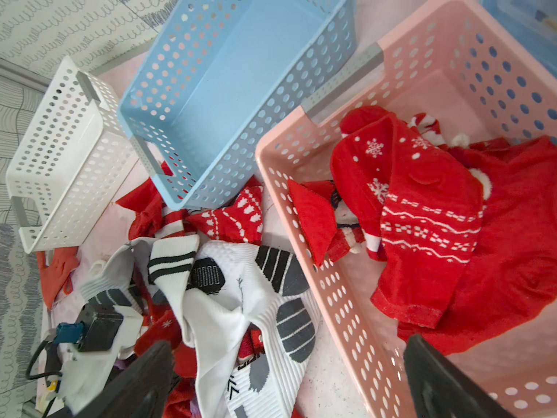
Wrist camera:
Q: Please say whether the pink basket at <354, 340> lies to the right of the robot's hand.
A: Yes.
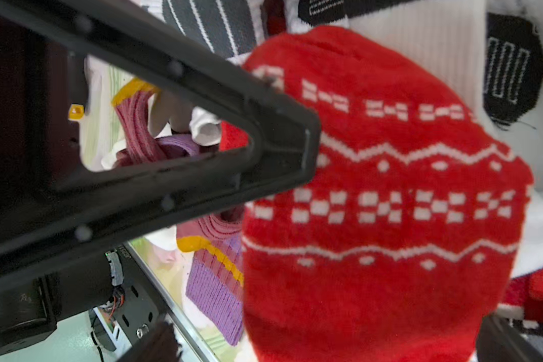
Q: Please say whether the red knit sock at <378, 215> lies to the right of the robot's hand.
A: Yes.
